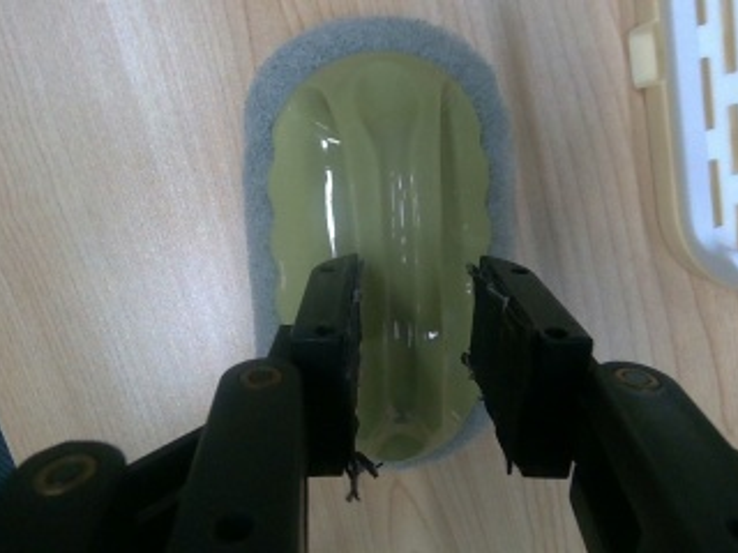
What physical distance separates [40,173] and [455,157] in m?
0.130

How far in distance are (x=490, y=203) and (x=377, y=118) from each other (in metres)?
0.047

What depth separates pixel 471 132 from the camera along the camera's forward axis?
0.137m

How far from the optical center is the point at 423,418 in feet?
0.384

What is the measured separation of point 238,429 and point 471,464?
5.74 inches

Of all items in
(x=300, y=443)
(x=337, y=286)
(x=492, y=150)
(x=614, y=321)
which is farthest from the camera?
(x=614, y=321)

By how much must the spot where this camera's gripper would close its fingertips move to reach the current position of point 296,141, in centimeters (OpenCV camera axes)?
(-2.8, -4.2, 2.0)

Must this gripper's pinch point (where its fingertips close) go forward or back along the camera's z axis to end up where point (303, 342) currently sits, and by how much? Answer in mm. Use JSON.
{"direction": "back", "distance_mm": 36}

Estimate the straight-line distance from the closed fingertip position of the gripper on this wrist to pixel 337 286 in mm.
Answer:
26

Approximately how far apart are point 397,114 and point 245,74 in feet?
0.210

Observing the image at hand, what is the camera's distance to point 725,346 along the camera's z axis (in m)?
0.186

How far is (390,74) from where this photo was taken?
0.120 meters

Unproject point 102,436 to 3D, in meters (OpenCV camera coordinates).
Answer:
(-0.093, 0.056, 0.175)

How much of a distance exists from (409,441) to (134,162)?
12.0cm

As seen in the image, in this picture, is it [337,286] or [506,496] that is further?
[506,496]

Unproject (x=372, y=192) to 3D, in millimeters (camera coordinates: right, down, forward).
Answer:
(1, -18, 106)

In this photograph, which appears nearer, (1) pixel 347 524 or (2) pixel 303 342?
(2) pixel 303 342

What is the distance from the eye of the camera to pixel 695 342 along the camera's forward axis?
18.5cm

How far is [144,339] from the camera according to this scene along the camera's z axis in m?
0.170

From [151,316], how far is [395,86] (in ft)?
0.363

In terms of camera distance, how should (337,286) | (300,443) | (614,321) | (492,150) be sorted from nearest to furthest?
(300,443) < (337,286) < (492,150) < (614,321)

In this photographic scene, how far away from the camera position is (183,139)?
0.159m

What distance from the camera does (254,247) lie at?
0.486ft

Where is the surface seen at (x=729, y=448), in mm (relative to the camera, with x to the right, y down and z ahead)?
(42, 20, 58)

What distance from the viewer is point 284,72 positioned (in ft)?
0.450

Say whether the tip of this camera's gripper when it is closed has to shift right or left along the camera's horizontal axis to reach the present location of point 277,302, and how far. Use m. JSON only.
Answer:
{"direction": "left", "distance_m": 0.035}

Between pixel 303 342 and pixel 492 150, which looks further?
pixel 492 150
